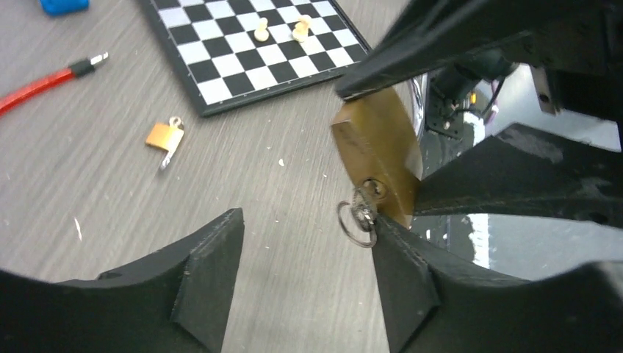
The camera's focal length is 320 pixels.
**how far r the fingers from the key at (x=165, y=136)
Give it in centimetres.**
approximately 31.0 cm

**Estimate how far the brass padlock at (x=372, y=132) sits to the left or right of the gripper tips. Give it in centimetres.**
2.8 cm right

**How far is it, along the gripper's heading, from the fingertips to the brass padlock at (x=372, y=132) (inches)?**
approximately 0.6 in

